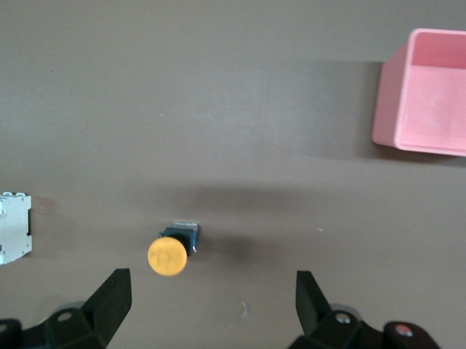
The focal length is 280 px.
Closer to the TCP: the pink box at (426, 103) or the orange cap at (168, 257)? Answer: orange cap
